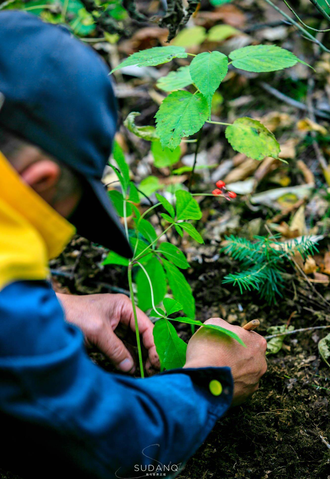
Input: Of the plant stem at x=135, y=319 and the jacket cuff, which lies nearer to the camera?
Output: The jacket cuff
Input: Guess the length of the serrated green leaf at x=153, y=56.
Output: 123 mm
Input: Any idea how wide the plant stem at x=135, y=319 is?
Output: 5 mm
